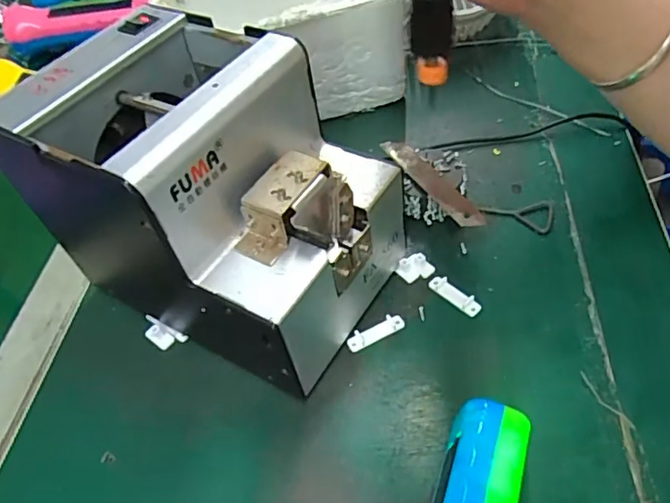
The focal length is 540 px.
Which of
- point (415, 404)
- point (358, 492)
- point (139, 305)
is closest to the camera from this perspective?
point (358, 492)

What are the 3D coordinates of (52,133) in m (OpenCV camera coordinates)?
(-0.137, -0.057, 0.272)

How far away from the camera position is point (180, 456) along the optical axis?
0.988ft

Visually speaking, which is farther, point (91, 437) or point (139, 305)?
point (139, 305)

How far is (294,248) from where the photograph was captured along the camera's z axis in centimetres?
28.0

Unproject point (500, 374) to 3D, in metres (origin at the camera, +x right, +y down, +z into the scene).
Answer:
(0.095, 0.071, 0.307)

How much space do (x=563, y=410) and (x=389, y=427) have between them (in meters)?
0.095

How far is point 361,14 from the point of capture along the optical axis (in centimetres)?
41.7

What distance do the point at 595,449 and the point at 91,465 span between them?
0.271m

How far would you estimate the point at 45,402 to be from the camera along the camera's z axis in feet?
1.076

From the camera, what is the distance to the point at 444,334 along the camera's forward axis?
1.078 feet

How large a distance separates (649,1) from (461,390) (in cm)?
24.2

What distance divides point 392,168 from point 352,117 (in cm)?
19.1

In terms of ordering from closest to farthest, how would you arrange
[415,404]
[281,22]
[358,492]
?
[358,492] → [415,404] → [281,22]

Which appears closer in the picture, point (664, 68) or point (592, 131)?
point (664, 68)

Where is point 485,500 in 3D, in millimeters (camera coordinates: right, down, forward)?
(64, 105, 223)

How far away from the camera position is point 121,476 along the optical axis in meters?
0.296

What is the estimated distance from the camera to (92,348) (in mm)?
352

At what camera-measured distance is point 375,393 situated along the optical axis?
0.309m

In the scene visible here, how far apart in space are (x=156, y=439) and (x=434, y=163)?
258 millimetres

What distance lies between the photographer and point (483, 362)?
313 mm

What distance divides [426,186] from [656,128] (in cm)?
14.7
